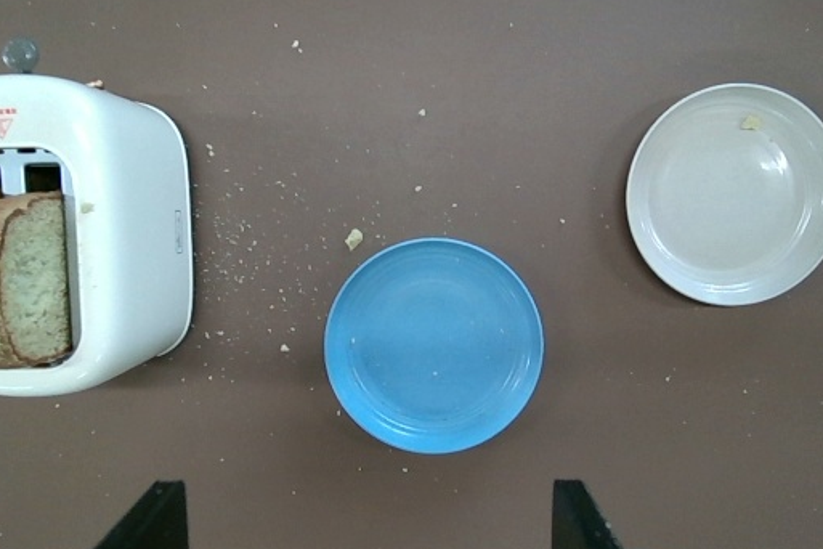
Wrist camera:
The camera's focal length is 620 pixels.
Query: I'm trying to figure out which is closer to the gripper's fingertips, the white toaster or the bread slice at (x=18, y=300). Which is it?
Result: The bread slice
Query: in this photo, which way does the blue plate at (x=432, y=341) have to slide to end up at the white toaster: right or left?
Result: Left
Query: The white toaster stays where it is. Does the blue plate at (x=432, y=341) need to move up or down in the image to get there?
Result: Up
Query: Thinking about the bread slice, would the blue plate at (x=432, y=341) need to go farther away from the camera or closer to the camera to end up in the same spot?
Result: Closer
